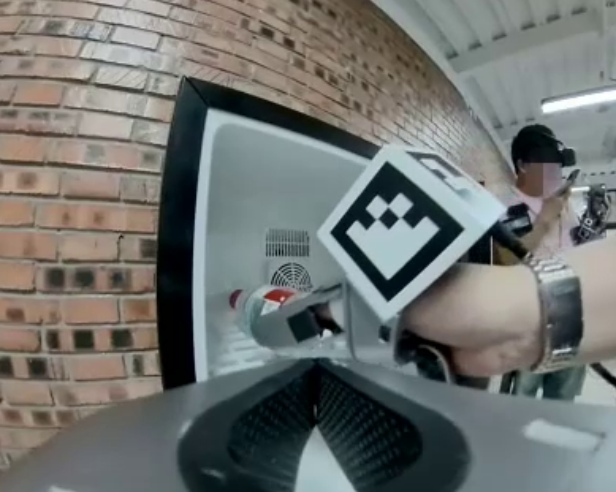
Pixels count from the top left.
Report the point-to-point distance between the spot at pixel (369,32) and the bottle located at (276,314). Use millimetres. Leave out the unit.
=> 1340
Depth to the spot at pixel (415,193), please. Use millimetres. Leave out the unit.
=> 106
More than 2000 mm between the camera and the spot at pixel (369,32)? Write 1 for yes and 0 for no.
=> 0
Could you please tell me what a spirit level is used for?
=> Checking whether a surface is level or plumb.
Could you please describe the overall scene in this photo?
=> A hand-held gripper device with a black and white marker cube on it is reaching toward a bottle inside a white-lined, black-edged compartment that looks like a small fridge. A forearm wearing a metal-banded watch or bracelet extends in from the right, and a brick wall fills the left side. In the background, a person in dark headgear stands in a room with a white ceiling and a bright strip light.
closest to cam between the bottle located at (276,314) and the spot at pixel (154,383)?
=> bottle located at (276,314)
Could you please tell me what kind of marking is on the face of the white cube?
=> A black and white, blocky square marker pattern.
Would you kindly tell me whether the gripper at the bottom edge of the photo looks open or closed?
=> It looks closed, or nearly so.
